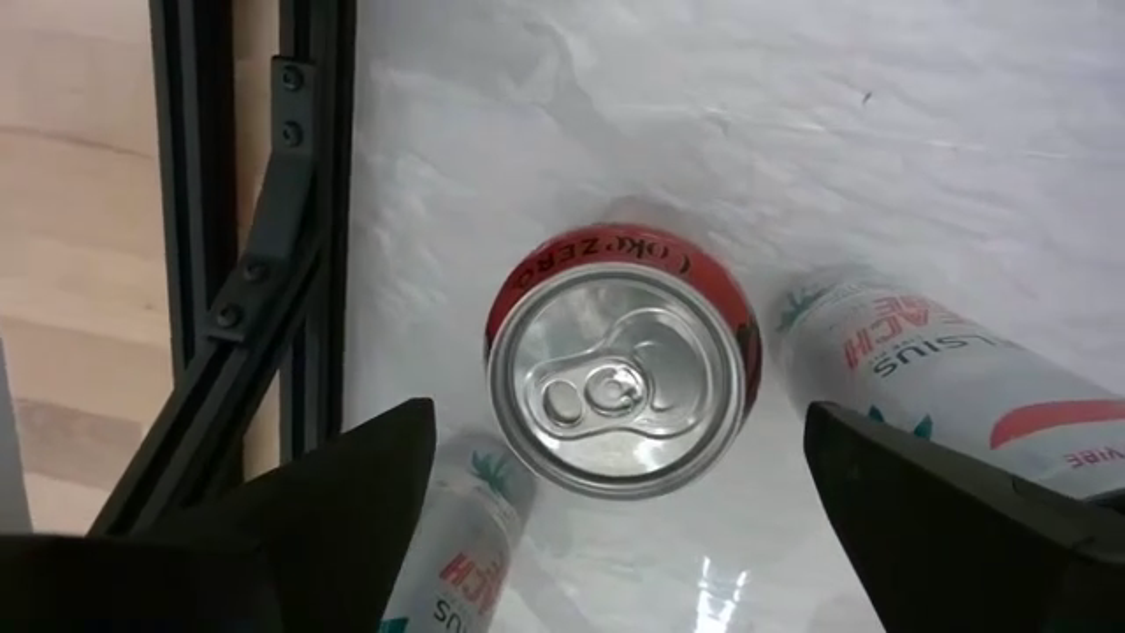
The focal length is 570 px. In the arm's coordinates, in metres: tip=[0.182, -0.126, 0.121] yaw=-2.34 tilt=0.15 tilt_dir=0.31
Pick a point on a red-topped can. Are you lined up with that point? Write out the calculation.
Red-topped can: at (623, 357)
Spot straight below the gripper: (621, 403)
Error right in the image ≈ 0.000 m
Error up in the image ≈ 0.010 m
Image right, in the arm's axes = (cos(yaw), sin(yaw)) = (cos(-2.34), sin(-2.34)) = (-0.696, -0.718)
Image up, in the arm's axes = (-sin(yaw), cos(yaw)) = (0.718, -0.696)
Move = error right * image right + error up * image up = 0.000 * (-0.696, -0.718) + 0.010 * (0.718, -0.696) = (0.007, -0.007) m
Target = tip + move = (0.182, -0.126) + (0.007, -0.007) = (0.189, -0.133) m
Length of the move = sqrt(0.007^2 + (-0.007)^2) = 0.010 m
Lined up (within 0.02 m)? 0.010 < 0.02, so yes
